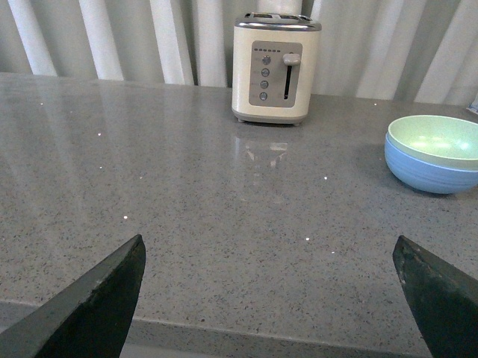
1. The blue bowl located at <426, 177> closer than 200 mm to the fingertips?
No
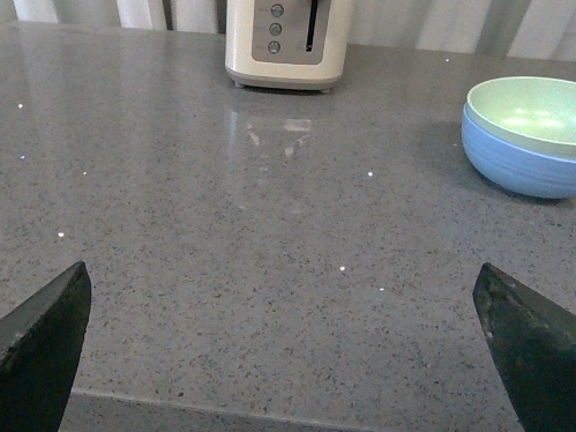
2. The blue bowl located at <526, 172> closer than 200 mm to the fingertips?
No
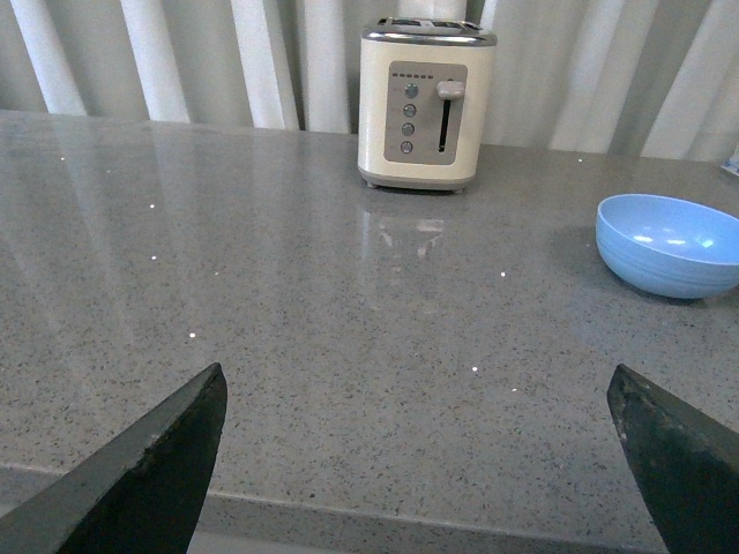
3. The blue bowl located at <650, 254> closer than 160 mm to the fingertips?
No
